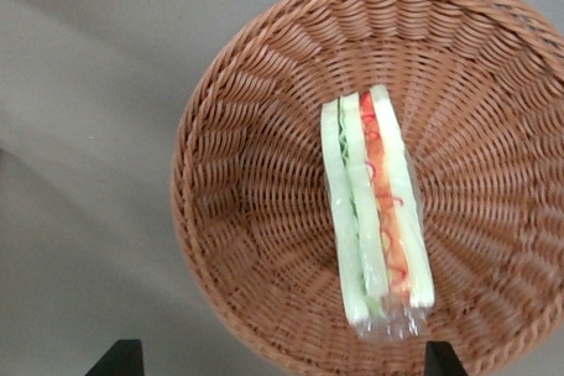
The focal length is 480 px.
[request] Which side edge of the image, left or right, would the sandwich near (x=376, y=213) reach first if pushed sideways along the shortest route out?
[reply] right
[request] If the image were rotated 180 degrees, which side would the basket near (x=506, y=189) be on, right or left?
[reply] left
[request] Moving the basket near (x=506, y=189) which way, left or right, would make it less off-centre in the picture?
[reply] left
